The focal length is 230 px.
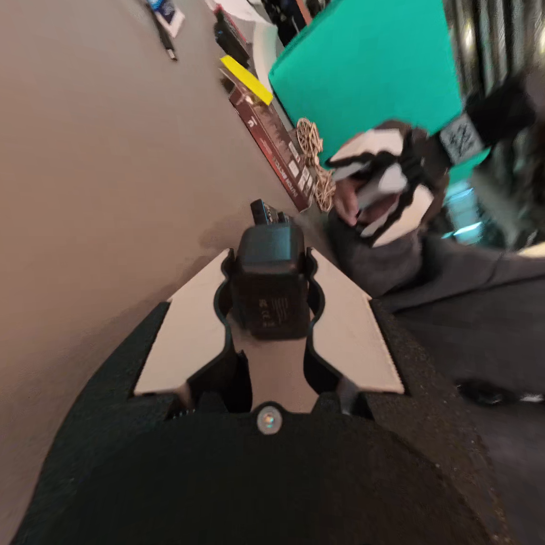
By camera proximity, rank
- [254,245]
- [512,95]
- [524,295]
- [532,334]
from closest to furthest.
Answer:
1. [254,245]
2. [512,95]
3. [532,334]
4. [524,295]

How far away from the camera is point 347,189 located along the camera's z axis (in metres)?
0.277

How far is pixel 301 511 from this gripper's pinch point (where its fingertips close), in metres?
0.126

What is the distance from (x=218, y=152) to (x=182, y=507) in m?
0.262

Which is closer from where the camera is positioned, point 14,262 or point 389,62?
point 14,262

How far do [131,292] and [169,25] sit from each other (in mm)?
287

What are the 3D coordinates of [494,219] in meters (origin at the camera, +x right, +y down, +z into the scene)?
(4.824, -1.144, 4.966)

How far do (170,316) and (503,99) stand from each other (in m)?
0.304

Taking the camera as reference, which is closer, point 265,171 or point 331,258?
point 265,171

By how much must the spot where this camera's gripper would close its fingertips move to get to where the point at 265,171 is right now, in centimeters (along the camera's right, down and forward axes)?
(-0.9, -12.7, 16.5)

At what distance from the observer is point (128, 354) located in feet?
0.231

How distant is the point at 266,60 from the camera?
0.428m

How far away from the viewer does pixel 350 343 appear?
0.074 metres

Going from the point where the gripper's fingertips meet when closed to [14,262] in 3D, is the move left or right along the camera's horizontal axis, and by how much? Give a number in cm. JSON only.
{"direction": "left", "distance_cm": 10.7}

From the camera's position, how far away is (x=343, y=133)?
0.461m

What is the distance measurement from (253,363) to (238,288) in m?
0.079

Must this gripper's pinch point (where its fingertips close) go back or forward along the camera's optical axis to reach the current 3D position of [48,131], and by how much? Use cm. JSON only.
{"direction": "back", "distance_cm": 3.3}

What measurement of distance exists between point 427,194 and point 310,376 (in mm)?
242

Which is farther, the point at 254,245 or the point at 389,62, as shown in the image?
the point at 389,62

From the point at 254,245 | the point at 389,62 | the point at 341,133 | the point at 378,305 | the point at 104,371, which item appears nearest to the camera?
the point at 104,371

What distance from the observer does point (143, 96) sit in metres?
0.179

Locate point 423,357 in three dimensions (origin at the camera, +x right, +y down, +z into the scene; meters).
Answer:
(0.046, 0.026, 0.070)

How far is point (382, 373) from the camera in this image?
2.59 inches

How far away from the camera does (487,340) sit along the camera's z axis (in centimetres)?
32.8

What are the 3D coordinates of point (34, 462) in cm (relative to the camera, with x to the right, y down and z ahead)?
(-8.6, 6.9, 8.3)

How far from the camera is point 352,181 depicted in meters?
0.268

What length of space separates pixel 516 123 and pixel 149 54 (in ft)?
1.054
